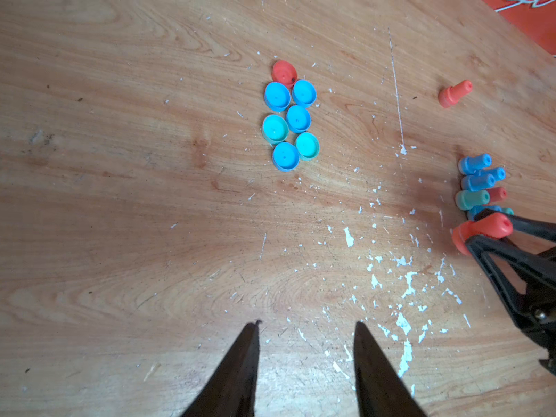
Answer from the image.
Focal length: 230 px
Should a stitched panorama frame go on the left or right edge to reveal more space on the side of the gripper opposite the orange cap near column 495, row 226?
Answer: Left
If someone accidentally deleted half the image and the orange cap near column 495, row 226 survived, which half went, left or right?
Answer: Left
